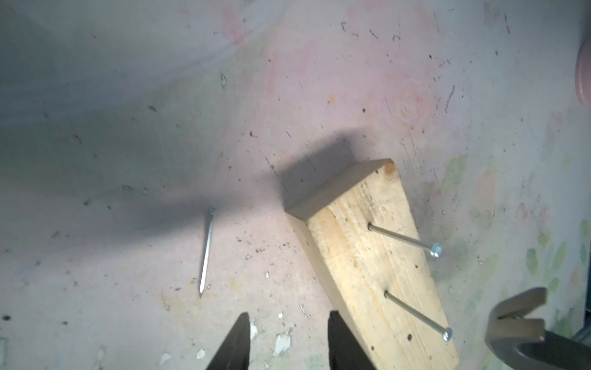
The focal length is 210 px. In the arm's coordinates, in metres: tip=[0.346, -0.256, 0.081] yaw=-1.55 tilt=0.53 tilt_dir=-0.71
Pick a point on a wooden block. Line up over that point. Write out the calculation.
Wooden block: pixel (362, 264)
Where the gripper would land: (256, 261)
Offset right in the picture ≈ 0.066 m
Offset up in the picture ≈ 0.004 m
Picture right, in the arm's axes = (cos(yaw), sin(yaw)) = (cos(-1.55), sin(-1.55)) = (0.021, -1.000)
Picture up, in the arm's axes = (-sin(yaw), cos(yaw)) = (1.000, 0.021)
Move = offset right · picture right + offset up · picture up = 0.066 · (0.021, -1.000) + 0.004 · (1.000, 0.021) = (0.005, -0.066) m
Target = tip + move = (0.346, -0.256) + (0.005, -0.066) = (0.351, -0.322) m
Length of the move = √(0.005² + (-0.066)²) = 0.066 m
Already lined up (within 0.02 m)? 0.066 ≥ 0.02, so no
